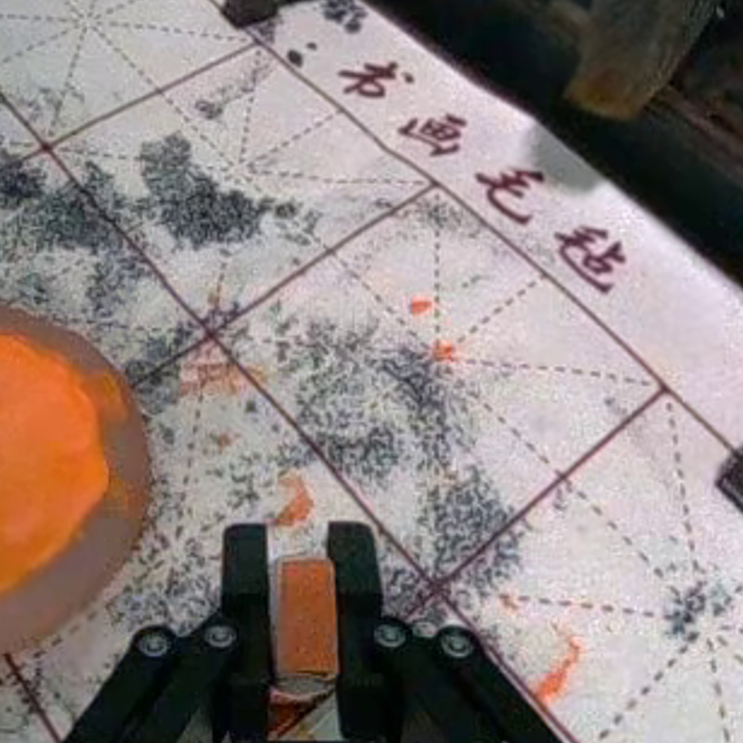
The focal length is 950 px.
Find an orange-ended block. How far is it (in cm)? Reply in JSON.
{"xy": [302, 580], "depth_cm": 14.5}
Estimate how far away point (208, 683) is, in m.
0.125
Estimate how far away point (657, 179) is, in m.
0.337
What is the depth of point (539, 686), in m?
0.237
